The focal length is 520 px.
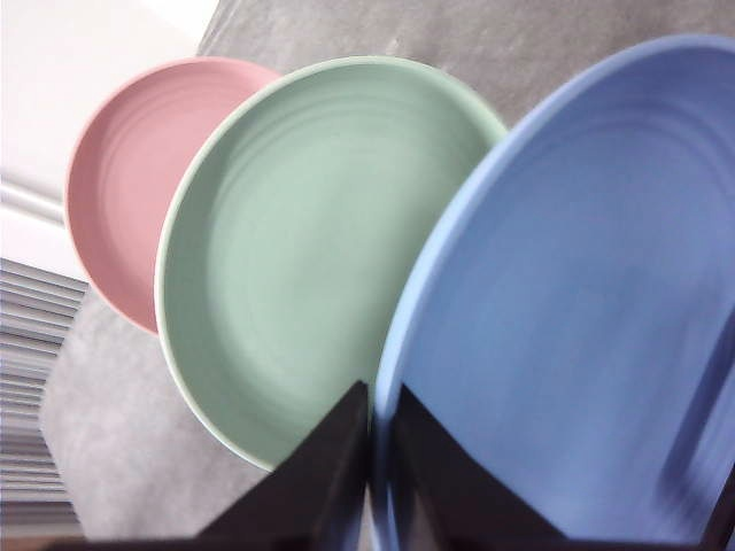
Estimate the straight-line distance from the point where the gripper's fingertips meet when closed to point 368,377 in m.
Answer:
0.15

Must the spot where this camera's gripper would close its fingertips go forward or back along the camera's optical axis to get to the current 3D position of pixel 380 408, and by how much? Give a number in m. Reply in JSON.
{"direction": "back", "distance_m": 0.019}

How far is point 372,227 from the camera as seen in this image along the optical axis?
0.857 ft

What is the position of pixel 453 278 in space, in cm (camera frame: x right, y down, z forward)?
(2.0, 0.1, 13.5)

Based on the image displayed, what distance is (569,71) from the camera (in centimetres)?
33.9

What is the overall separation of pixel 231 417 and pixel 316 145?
127 mm

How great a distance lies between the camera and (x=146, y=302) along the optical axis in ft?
1.19

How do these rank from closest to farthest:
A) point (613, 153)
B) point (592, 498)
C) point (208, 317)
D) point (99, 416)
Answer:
point (613, 153)
point (592, 498)
point (208, 317)
point (99, 416)

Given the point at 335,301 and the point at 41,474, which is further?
the point at 41,474

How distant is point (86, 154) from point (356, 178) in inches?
7.59

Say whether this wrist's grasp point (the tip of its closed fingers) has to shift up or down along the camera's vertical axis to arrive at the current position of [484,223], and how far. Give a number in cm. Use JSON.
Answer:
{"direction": "up", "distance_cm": 4.3}

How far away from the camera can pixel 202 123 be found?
1.184ft

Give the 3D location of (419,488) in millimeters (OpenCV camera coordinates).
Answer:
(7, 32, 78)

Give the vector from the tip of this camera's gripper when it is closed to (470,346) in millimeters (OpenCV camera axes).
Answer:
(25, -10, 20)

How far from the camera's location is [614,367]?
171 mm

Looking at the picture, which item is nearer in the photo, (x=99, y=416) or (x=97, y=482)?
(x=97, y=482)

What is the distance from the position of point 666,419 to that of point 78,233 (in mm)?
337

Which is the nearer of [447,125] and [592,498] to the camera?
[592,498]

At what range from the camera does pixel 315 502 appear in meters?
0.07

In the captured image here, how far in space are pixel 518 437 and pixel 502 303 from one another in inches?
1.70

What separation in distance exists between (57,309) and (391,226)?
1.43 meters

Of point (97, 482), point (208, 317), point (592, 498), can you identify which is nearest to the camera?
point (592, 498)

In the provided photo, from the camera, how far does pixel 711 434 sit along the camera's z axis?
0.19 meters

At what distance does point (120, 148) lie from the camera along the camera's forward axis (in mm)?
344

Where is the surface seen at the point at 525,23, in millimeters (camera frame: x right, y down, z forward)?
(108, -182, 377)

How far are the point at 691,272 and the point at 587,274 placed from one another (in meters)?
0.04

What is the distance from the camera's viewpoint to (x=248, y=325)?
0.24m
